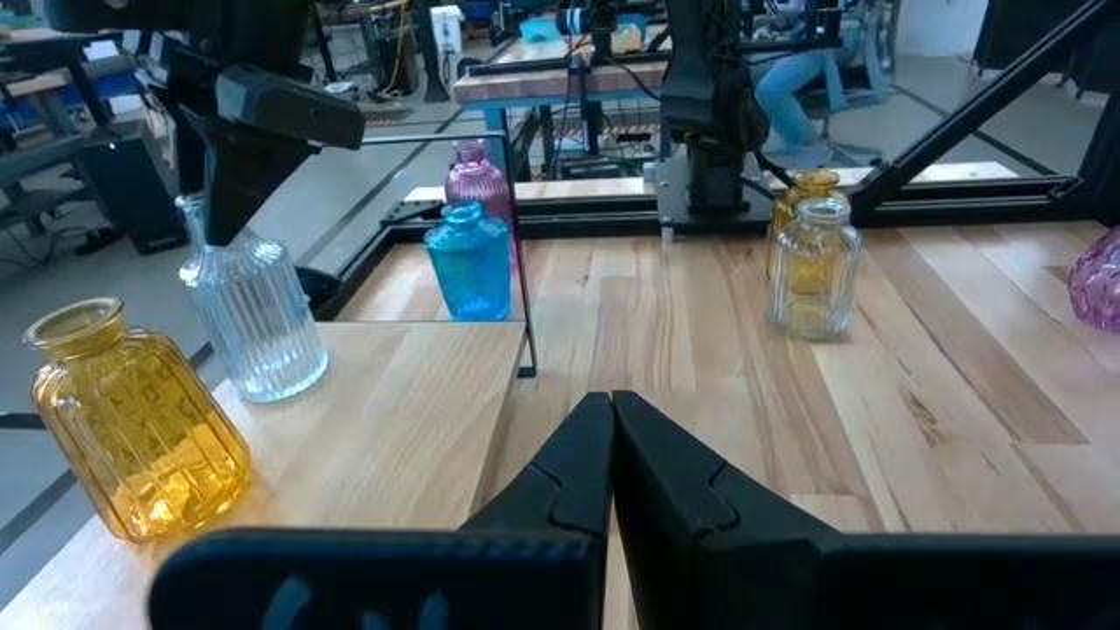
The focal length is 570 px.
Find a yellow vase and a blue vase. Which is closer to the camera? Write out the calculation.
Yellow vase: at (133, 419), depth: about 25.1 cm
Blue vase: at (468, 238), depth: about 45.7 cm
Compare the depths: 25.1 < 45.7
Answer: yellow vase
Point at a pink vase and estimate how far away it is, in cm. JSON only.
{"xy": [1094, 277], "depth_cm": 40.0}
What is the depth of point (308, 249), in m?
2.79
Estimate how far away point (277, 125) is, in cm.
24.0
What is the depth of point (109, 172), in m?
2.74
